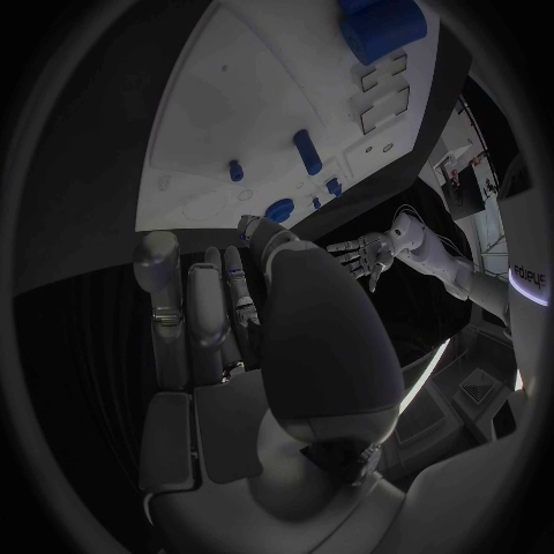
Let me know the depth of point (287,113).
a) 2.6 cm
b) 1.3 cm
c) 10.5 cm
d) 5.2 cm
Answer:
c) 10.5 cm
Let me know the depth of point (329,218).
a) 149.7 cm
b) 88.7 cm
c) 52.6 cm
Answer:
c) 52.6 cm
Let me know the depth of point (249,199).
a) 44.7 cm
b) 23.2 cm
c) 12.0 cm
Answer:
b) 23.2 cm
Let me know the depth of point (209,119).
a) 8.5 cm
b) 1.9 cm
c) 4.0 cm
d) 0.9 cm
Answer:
a) 8.5 cm
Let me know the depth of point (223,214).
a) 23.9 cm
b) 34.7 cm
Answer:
a) 23.9 cm
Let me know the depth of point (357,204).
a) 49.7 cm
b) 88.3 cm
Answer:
a) 49.7 cm
